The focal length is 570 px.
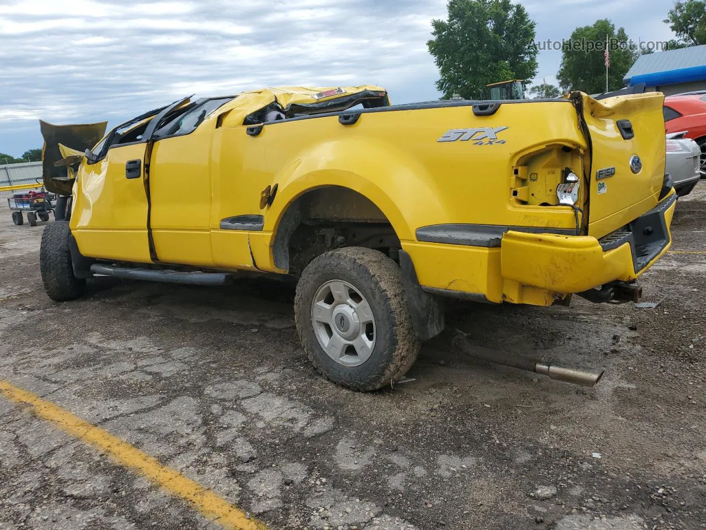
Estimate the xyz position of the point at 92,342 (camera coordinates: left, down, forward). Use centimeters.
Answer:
(210, 62, 459)

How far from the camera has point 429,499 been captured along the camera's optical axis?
233 centimetres

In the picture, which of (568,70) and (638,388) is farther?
(568,70)

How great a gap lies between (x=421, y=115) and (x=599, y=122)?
867 mm

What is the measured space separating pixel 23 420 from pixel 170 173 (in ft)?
6.37

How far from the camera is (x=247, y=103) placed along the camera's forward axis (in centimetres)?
409

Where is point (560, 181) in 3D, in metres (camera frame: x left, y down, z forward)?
(-0.95, -0.38, 2.61)

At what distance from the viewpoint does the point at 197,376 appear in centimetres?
371

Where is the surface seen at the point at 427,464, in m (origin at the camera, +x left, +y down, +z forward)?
(-0.34, 0.90, 2.57)

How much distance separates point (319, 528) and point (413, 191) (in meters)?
1.64

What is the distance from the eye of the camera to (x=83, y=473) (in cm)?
264

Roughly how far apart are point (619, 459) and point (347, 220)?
1.97m

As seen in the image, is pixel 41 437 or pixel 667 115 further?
pixel 667 115

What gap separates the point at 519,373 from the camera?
3502mm

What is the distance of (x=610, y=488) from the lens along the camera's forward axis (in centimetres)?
233

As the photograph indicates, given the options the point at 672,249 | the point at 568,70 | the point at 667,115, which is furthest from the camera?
the point at 568,70

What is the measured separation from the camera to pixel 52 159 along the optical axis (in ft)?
26.6

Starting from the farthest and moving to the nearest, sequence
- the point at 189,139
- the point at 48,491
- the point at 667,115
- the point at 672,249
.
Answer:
the point at 667,115 → the point at 672,249 → the point at 189,139 → the point at 48,491

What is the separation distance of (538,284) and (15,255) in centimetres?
947

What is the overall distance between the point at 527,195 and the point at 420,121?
0.67 meters

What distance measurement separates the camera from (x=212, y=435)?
9.61 feet

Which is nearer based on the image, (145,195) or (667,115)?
(145,195)

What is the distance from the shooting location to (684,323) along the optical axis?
4.05m
